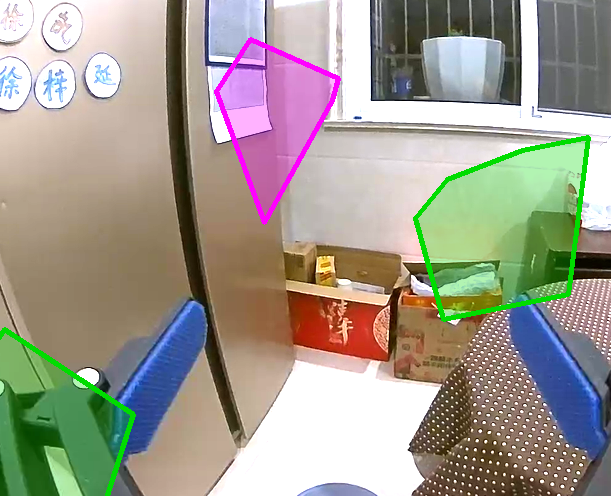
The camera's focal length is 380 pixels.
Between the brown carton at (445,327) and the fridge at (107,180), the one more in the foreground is the fridge.
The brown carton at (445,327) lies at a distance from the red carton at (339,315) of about 0.43m.
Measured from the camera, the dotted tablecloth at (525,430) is 0.34m away.
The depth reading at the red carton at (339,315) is 1.50m.
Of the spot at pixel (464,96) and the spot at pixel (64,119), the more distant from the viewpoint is the spot at pixel (464,96).
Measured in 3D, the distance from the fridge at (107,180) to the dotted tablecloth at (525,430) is 0.71m.
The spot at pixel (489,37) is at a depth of 1.23m.
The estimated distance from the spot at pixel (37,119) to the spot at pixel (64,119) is 0.05m.
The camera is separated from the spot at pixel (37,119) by 0.44m.
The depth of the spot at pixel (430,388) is 1.33m.
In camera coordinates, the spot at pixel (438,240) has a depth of 1.46m.
